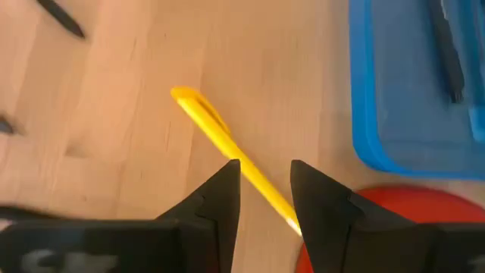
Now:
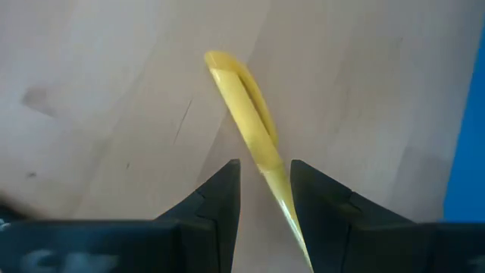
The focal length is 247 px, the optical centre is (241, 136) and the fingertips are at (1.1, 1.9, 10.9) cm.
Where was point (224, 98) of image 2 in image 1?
[193, 118]
